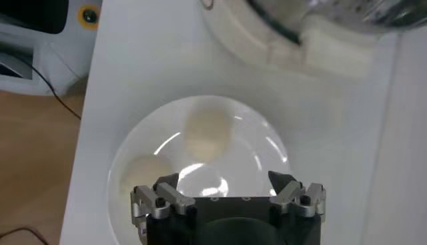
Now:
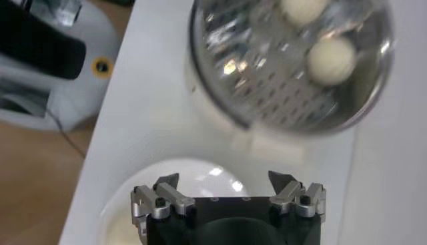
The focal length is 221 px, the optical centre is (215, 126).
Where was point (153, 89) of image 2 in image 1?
[156, 13]
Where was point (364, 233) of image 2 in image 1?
[400, 177]
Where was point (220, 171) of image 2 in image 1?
[244, 111]
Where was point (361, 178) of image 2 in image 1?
[399, 117]
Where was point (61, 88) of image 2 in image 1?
[46, 43]
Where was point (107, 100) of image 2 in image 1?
[100, 28]
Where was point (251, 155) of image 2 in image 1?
[278, 93]
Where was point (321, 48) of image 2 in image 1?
out of view
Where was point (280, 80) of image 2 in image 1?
out of view
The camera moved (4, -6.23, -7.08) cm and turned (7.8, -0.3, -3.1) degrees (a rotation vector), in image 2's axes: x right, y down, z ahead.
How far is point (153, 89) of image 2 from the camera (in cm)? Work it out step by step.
Same point in image 1: (156, 13)
Lens distortion: small
With the camera's turn undone = (156, 13) rotated by (-7.8, 0.3, 3.1) degrees = (166, 46)
Parallax in y = 46 − 89 = -43 px
Pixels from centre = 46 − 126 = -80 px
Depth = (focal length × move down − pixels from centre × move ahead) ÷ parallax = (221 × (-6.23) − (-80) × (-7.08)) ÷ (-43) = (-1376.83 − 566.4) ÷ (-43) = -1943.23 ÷ (-43) = 45.2 cm
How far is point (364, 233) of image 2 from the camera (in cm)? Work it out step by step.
Same point in image 1: (400, 177)
Lens distortion: small
With the camera's turn undone = (400, 177) rotated by (-7.8, 0.3, 3.1) degrees = (406, 221)
Parallax in x = 406 − 364 = 42 px
Pixels from centre = 406 − 215 = 191 px
Depth = (focal length × move right − pixels from centre × move ahead) ÷ parallax = (221 × 4 − 191 × (-7.08)) ÷ 42 = (884 − (-1352.28)) ÷ 42 = 2236.28 ÷ 42 = 53.2 cm
